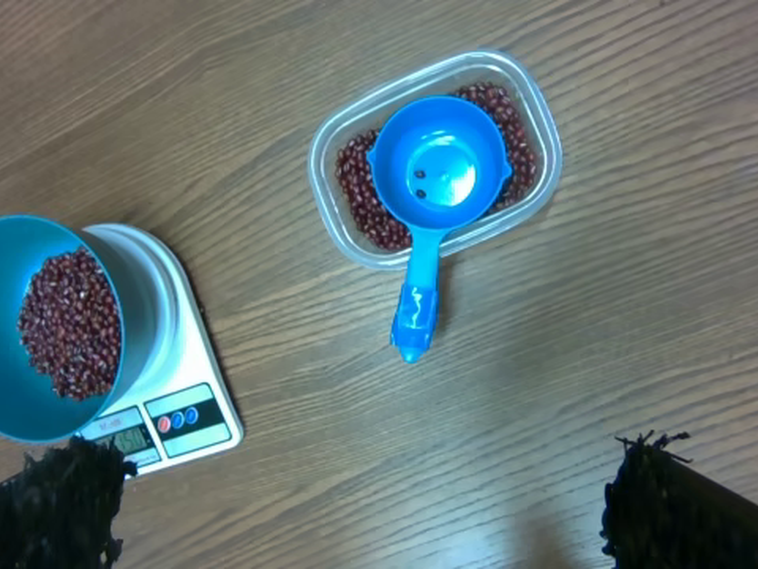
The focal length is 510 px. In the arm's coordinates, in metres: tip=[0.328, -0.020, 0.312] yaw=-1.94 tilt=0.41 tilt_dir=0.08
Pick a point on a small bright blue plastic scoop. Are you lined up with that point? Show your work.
Small bright blue plastic scoop: pixel (436, 155)
Spot straight below the gripper: (446, 300)
Offset right in the image ≈ -0.008 m
Offset up in the image ≈ 0.109 m
Image right, in the arm's axes = (cos(yaw), sin(yaw)) = (cos(-1.94), sin(-1.94)) = (-0.361, -0.933)
Image up, in the arm's axes = (-sin(yaw), cos(yaw)) = (0.933, -0.361)
Move = offset right × image right + offset up × image up = -0.008 × (-0.361, -0.933) + 0.109 × (0.933, -0.361) = (0.105, -0.032) m
Target = tip + move = (0.328, -0.020) + (0.105, -0.032) = (0.433, -0.052) m
Distance to move = √(0.105² + (-0.032)²) = 0.110 m
Lined up (within 0.02 m)? 0.110 ≥ 0.02, so no
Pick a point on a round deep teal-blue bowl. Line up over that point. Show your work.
Round deep teal-blue bowl: pixel (2, 389)
Spot straight below the gripper: (446, 300)
Offset right in the image ≈ -0.348 m
Offset up in the image ≈ -0.074 m
Image right, in the arm's axes = (cos(yaw), sin(yaw)) = (cos(-1.94), sin(-1.94)) = (-0.361, -0.933)
Image up, in the arm's axes = (-sin(yaw), cos(yaw)) = (0.933, -0.361)
Move = offset right × image right + offset up × image up = -0.348 × (-0.361, -0.933) + (-0.074) × (0.933, -0.361) = (0.057, 0.351) m
Target = tip + move = (0.328, -0.020) + (0.057, 0.351) = (0.385, 0.331) m
Distance to move = √(0.057² + 0.351²) = 0.356 m
Lined up before the move (within 0.02 m)? 0.356 ≥ 0.02, so no
